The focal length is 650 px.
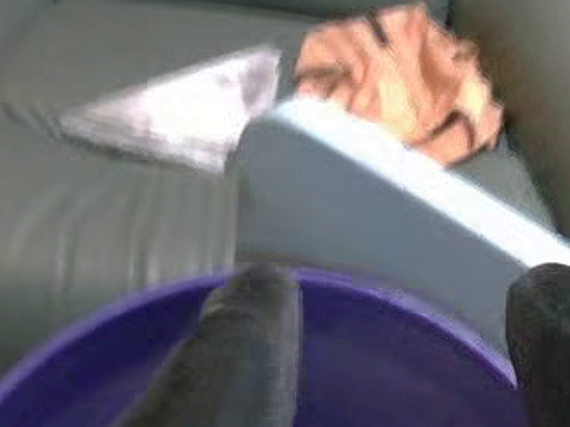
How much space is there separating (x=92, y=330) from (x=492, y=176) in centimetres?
44.7

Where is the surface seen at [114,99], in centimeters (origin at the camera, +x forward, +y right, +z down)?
(67.0, -16.7, -11.1)

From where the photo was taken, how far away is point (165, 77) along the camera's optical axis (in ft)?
2.382

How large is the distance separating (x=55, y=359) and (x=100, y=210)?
26.4 cm

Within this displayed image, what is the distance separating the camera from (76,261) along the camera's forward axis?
0.505 m

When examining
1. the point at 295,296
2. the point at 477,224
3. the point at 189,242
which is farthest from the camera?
the point at 189,242

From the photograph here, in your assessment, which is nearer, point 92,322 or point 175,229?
point 92,322

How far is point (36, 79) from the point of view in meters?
0.703

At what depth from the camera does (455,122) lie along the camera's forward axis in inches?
25.52

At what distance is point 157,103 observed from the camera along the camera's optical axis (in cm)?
66.8

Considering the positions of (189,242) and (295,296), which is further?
(189,242)

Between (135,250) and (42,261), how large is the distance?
0.067 m

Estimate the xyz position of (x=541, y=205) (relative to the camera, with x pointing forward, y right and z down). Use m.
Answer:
(0.600, 0.246, -0.008)

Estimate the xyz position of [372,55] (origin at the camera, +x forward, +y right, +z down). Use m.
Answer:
(0.725, 0.098, -0.175)

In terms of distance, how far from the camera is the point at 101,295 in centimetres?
49.8

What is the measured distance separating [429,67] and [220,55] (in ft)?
0.803

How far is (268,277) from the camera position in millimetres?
91

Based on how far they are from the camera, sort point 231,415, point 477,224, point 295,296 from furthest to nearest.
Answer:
point 477,224
point 295,296
point 231,415

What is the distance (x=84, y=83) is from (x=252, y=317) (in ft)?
2.204

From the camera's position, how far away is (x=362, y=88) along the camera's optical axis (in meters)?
0.688

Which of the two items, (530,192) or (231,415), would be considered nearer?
(231,415)

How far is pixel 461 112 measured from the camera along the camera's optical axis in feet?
2.108

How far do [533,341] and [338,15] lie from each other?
2.743 ft
